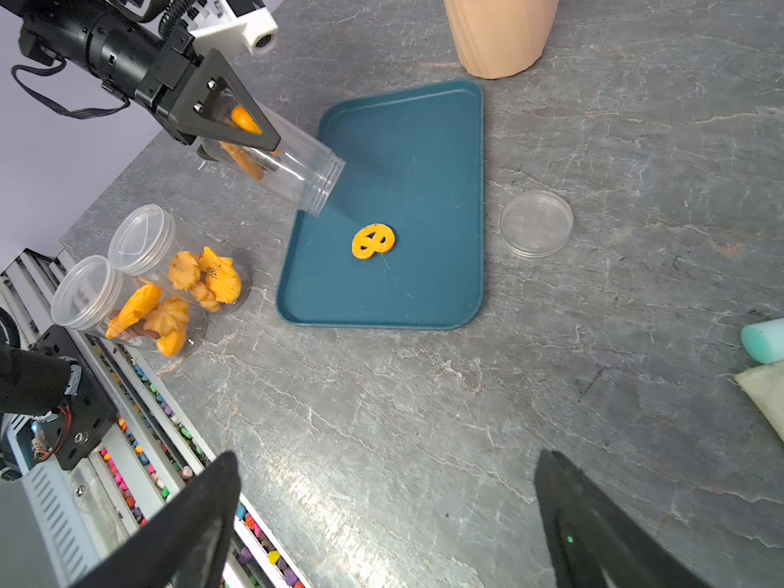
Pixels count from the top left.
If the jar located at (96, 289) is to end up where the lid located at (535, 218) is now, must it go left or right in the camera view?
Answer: Right.
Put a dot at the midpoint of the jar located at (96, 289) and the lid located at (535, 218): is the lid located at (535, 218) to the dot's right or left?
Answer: Right.
